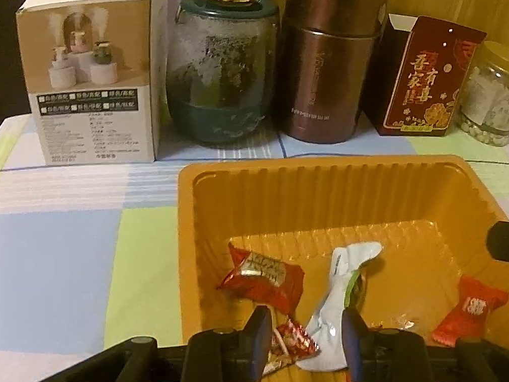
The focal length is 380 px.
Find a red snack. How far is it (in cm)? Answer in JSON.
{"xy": [261, 278], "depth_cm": 26.6}
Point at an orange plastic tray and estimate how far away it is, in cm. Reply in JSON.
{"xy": [428, 210], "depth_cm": 37.0}
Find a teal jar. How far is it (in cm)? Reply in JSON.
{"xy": [222, 56], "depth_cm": 32.8}
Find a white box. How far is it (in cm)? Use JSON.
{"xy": [93, 37], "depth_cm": 25.9}
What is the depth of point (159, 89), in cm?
34.2
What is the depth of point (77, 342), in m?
0.23
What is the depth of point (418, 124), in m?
0.47
